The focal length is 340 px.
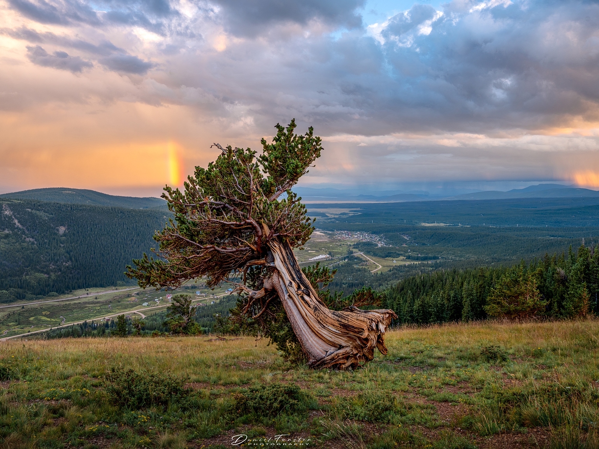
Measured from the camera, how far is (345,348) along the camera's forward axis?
1234 centimetres

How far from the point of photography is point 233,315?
585 inches

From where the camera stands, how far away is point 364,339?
12660 millimetres

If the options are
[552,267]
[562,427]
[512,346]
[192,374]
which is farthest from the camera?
[552,267]

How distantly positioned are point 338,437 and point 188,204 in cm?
965

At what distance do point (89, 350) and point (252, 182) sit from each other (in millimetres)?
10785

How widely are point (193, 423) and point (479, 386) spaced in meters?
7.21

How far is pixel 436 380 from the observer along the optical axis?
10.1 meters

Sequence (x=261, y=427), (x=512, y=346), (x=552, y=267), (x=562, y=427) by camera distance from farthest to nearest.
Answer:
(x=552, y=267)
(x=512, y=346)
(x=261, y=427)
(x=562, y=427)

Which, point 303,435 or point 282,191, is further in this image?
point 282,191

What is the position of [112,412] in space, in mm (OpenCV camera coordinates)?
(-4198, 4192, 7302)

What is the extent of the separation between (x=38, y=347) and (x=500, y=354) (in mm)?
19302

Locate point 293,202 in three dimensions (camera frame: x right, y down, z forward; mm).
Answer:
(-316, -885, 14223)

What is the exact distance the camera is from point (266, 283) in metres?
14.0

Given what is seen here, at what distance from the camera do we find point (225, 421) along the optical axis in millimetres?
7089

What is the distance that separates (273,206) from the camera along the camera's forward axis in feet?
43.6

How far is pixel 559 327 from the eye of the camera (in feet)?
53.8

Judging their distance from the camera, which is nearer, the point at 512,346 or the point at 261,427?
the point at 261,427

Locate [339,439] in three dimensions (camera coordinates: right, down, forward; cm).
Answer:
(69, 394, 636)

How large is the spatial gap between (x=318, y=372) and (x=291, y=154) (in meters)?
8.31

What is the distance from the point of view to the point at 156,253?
518 inches

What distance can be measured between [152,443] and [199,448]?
0.92 metres

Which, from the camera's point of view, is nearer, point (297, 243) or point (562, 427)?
point (562, 427)
